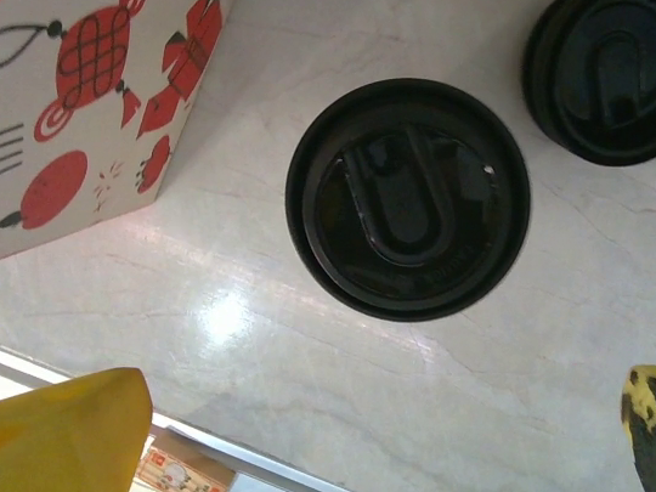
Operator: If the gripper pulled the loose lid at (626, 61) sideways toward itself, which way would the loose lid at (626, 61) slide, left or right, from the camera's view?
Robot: left
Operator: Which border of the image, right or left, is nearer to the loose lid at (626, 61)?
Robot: right
